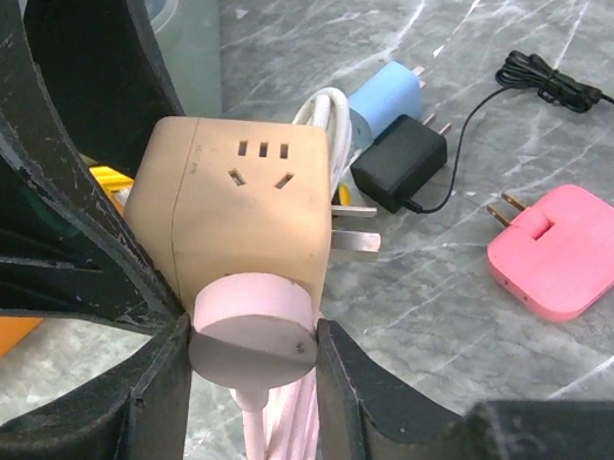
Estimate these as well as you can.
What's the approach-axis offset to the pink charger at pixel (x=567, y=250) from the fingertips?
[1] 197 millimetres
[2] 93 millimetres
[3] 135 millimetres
2
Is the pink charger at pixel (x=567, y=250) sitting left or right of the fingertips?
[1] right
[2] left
1
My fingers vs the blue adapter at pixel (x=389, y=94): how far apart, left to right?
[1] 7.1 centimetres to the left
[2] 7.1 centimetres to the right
2
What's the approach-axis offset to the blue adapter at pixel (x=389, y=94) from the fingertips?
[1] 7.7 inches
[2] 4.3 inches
1
